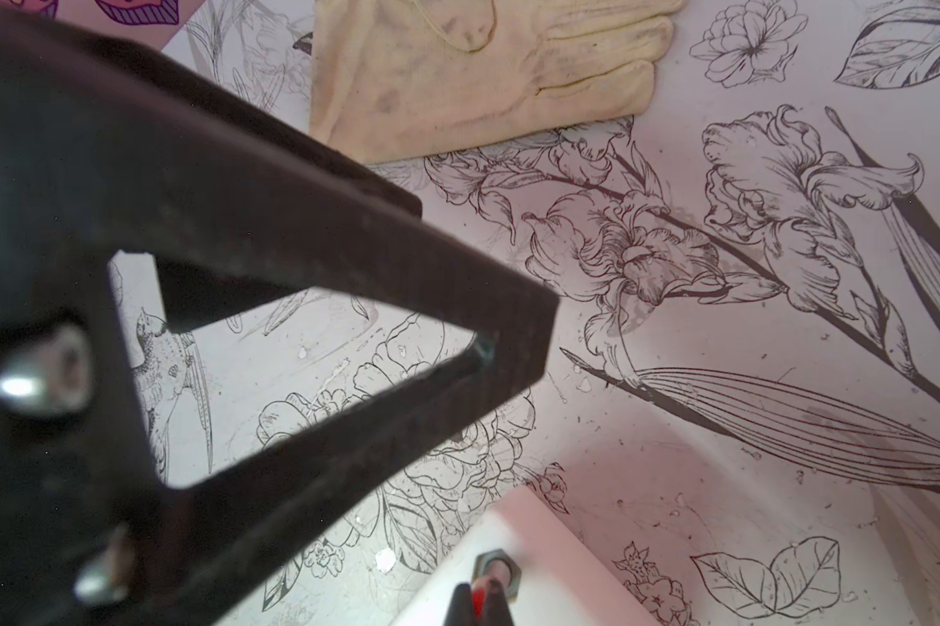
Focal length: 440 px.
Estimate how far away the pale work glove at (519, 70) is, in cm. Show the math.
Actual size ≈ 22.2 cm
Edge pixels: (314, 70), (654, 70)
Size in pixels = 654 − 314 = 340 px
Depth = focal length × actual size / size in pixels = 440 × 22.2 / 340 = 28.7 cm
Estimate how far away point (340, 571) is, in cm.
24.8
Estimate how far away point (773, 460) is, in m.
0.22
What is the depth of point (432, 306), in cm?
5.6
